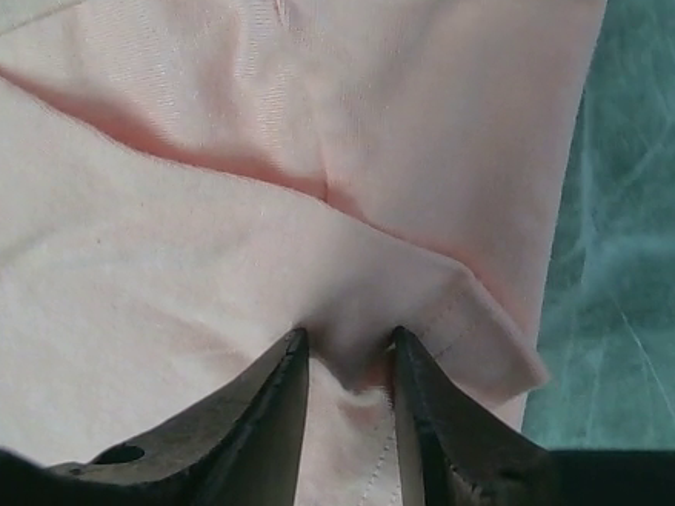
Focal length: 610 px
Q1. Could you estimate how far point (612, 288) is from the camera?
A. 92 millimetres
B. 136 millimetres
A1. B

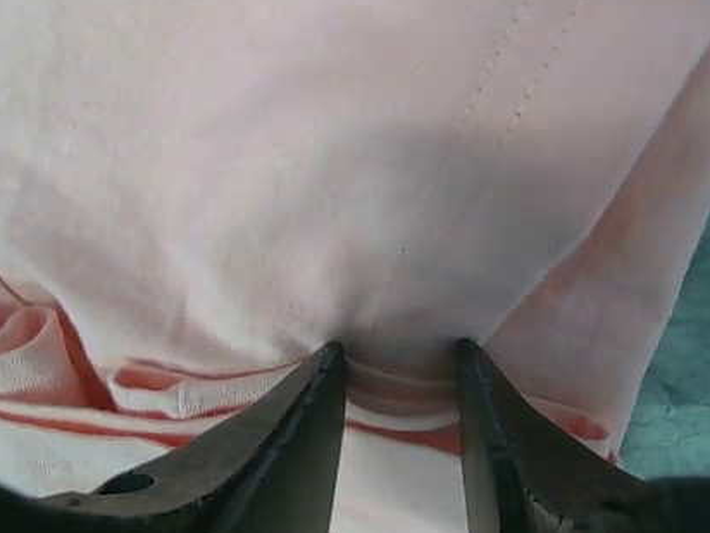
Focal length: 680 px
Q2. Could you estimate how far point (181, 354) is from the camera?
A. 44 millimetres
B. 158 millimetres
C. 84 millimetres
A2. B

